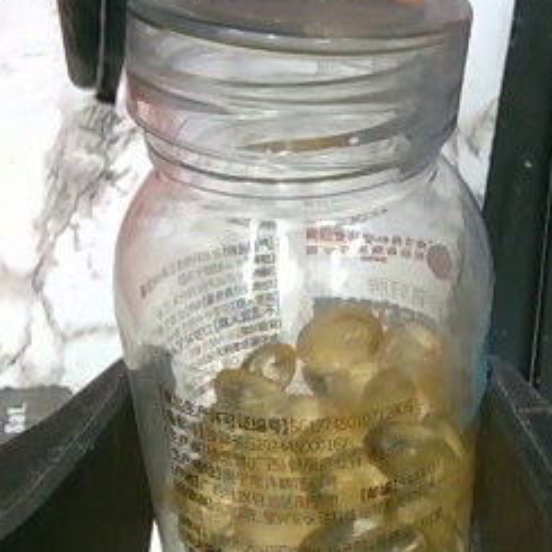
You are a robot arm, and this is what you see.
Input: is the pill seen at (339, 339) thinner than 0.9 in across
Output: Yes.
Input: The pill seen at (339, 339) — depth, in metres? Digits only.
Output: 0.10
